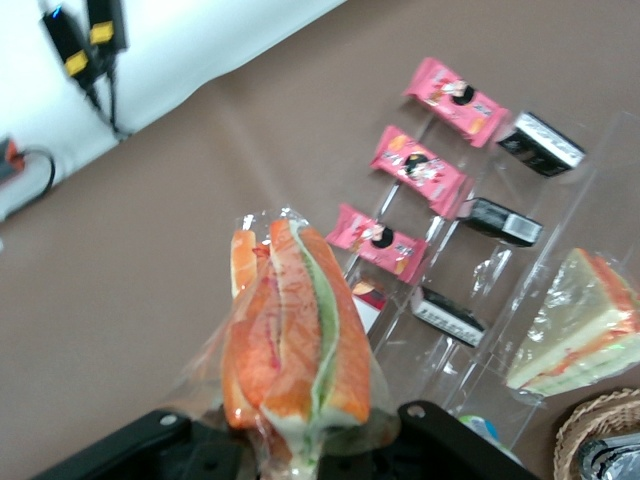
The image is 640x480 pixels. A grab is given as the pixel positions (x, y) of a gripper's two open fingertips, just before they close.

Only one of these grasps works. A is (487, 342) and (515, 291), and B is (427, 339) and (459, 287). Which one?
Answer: B

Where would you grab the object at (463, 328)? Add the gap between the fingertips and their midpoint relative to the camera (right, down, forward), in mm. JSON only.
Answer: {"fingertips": [[432, 335], [456, 293]], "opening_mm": 54, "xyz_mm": [134, 83, 430]}

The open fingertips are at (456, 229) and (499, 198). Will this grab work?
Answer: Yes

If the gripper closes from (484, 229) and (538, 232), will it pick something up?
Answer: No

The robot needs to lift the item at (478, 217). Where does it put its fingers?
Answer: [[483, 245], [504, 201]]

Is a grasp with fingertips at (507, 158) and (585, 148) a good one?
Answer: No

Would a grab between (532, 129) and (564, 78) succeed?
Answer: No

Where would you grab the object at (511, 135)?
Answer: [[524, 179], [557, 120]]

